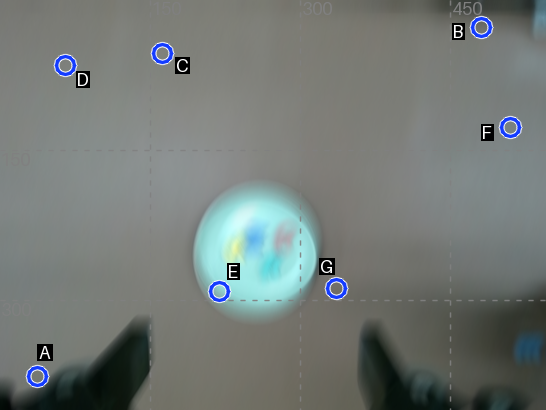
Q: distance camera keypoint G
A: About 59.8 cm
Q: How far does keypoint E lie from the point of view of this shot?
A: About 59.3 cm
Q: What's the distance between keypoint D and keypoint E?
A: About 47.3 cm
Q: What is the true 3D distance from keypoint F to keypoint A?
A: About 91.9 cm
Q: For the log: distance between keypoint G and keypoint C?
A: About 49.8 cm
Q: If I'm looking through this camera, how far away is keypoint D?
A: About 62.5 cm
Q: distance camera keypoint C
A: About 61.6 cm
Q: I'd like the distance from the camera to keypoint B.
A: About 58.6 cm
